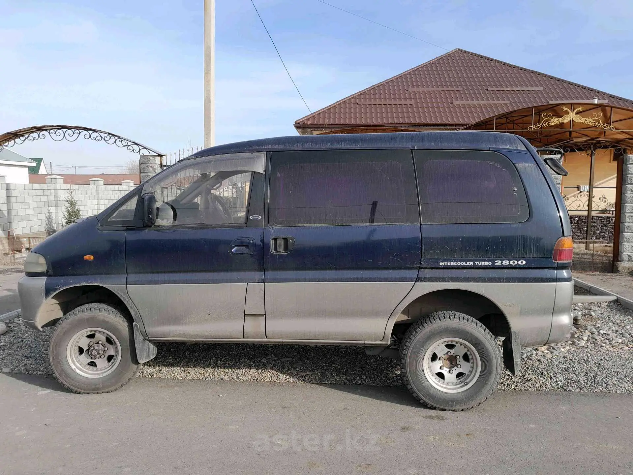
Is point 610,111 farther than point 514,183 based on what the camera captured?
Yes

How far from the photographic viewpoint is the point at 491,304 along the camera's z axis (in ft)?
13.7

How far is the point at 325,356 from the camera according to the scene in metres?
5.30

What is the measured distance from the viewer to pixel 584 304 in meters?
7.18

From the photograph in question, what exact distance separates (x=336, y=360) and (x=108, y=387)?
2.19m

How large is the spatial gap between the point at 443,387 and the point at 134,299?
8.90 ft

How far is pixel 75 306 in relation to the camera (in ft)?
15.2

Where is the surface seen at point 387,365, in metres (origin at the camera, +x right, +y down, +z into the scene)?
(0.72, 1.30, 5.04)

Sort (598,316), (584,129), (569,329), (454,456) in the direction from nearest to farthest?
1. (454,456)
2. (569,329)
3. (598,316)
4. (584,129)

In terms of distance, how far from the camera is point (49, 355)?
4.30 metres

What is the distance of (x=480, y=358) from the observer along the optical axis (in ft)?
13.1

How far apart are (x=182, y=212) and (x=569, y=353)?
4.21 meters

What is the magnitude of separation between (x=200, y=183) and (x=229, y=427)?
81.0 inches

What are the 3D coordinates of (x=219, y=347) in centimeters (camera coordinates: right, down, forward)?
(-109, 123, 556)

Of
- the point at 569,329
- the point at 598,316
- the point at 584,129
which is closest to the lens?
the point at 569,329

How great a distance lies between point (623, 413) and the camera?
13.0 ft

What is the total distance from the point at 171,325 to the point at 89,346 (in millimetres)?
793

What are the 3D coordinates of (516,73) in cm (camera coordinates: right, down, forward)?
(782, -642, 1945)

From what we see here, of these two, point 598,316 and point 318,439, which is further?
point 598,316

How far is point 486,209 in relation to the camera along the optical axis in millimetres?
4008

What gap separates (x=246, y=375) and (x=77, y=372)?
58.9 inches

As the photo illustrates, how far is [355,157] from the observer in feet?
13.7

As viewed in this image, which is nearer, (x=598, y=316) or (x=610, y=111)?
(x=598, y=316)
